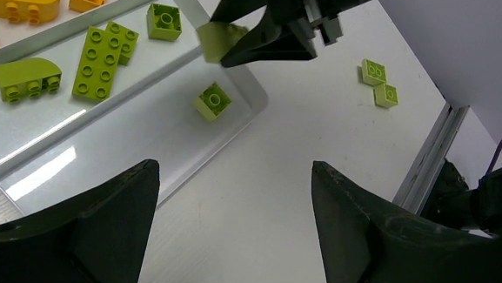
Operator: What size is the lime brick seen at (100, 56) along its longest edge in cm? Digits only.
Robot: 6.5
Operator: What's the depth of the lime green lego seen at (29, 77) in this frame in cm? Digits only.
Robot: 28.1
Operator: What distance separates the lime brick seen at (100, 56) from the camera in cm? Digits only.
Robot: 31.5
